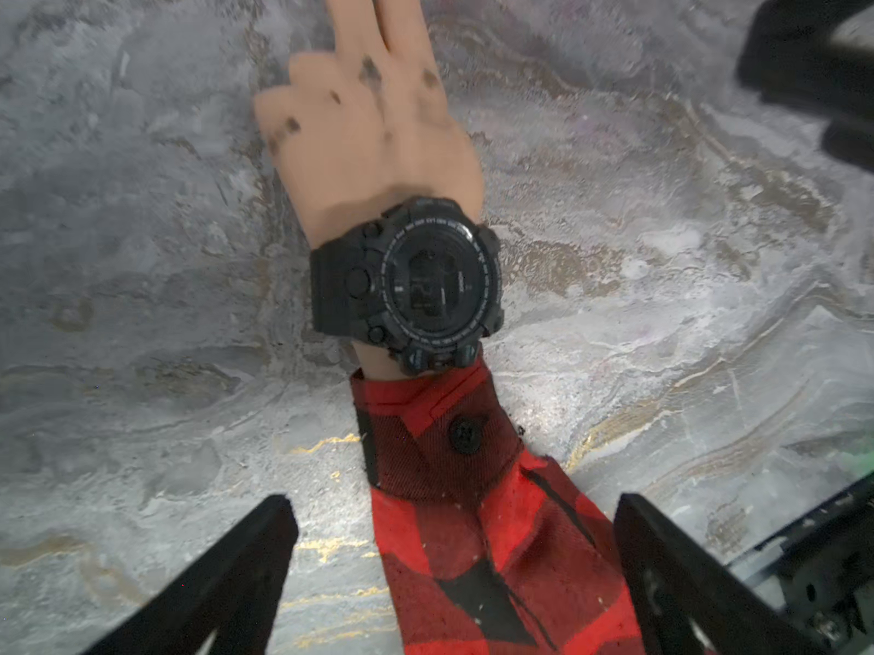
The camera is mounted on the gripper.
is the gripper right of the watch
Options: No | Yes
Yes

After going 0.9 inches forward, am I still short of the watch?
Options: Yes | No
Yes

